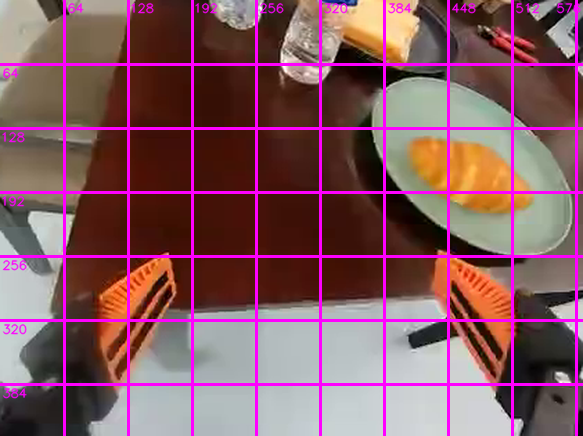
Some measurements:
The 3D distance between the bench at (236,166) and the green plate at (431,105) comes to 27 cm.
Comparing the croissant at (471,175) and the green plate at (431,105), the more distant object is the green plate.
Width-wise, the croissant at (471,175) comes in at 7 cm.
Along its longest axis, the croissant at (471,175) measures 13 cm.
